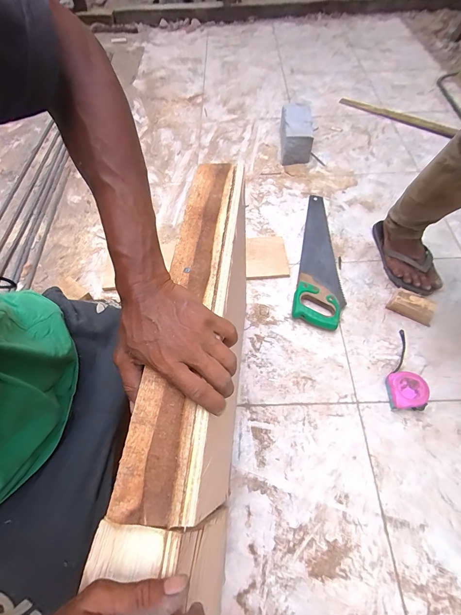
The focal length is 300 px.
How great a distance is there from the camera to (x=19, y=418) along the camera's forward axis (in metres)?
0.369

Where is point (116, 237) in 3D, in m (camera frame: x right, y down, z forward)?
(-0.109, -0.067, 0.286)

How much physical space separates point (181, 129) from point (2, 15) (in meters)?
1.329

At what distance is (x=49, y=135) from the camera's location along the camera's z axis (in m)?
1.351

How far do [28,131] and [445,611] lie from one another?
202.1 cm

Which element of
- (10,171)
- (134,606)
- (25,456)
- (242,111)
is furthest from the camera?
(242,111)

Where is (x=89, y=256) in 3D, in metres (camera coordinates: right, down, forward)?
(-0.434, -0.158, 0.917)

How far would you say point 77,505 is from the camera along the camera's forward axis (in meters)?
0.392

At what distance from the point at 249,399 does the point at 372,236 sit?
620 mm

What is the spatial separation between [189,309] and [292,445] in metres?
0.469

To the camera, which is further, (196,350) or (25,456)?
(25,456)

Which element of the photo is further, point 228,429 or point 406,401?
point 406,401

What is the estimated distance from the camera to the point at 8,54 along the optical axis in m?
0.204

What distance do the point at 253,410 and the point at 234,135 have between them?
119.1 cm

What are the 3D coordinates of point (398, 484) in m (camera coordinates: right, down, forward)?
(0.329, 0.347, 0.585)

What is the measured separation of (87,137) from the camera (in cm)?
26.6

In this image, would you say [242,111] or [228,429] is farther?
[242,111]

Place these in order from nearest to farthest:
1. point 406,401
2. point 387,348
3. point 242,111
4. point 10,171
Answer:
1. point 406,401
2. point 387,348
3. point 10,171
4. point 242,111

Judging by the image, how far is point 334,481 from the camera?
1.932 feet

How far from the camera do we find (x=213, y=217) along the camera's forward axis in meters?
0.401

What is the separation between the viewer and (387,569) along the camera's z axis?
1.688ft

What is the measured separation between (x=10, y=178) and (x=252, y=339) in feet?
3.817

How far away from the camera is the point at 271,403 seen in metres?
0.674
